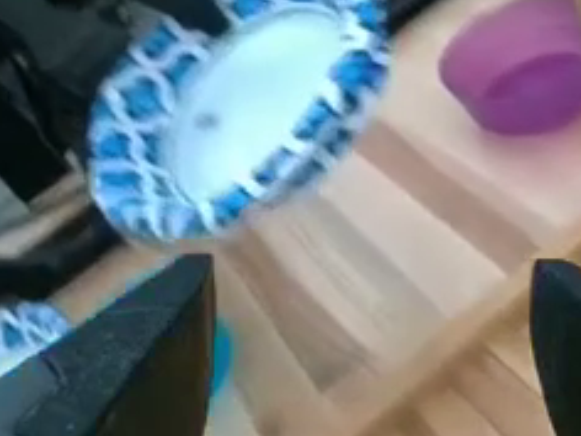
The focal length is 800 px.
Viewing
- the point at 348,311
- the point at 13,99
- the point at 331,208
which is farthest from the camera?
the point at 13,99

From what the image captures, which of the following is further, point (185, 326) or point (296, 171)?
point (296, 171)

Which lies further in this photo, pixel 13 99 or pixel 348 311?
pixel 13 99

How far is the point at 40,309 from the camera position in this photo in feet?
2.11

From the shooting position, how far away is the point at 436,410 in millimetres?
440

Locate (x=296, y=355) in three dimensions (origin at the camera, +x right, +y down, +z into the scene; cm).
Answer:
(0.4, 8.9, 52.6)

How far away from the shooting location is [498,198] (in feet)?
1.76

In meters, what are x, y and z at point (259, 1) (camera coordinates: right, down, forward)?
(-0.018, -0.130, 0.467)

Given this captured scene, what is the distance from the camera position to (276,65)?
0.44 meters

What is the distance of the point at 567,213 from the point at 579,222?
33 mm

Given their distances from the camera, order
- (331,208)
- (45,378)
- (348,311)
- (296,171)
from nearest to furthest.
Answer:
(45,378) → (296,171) → (348,311) → (331,208)

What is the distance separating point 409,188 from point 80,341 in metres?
0.52

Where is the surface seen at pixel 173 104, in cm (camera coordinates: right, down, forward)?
(-7.1, -6.9, 47.9)

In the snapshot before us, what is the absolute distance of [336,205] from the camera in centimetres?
61.8

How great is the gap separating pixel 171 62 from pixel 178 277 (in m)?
0.40

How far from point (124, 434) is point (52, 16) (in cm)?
62.9

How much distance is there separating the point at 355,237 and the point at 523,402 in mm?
197

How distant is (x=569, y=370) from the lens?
0.09 meters

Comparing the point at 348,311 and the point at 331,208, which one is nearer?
the point at 348,311

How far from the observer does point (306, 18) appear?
17.54 inches

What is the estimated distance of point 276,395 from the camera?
20.08 inches

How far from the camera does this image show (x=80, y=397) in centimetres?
6.8

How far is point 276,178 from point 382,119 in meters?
0.34
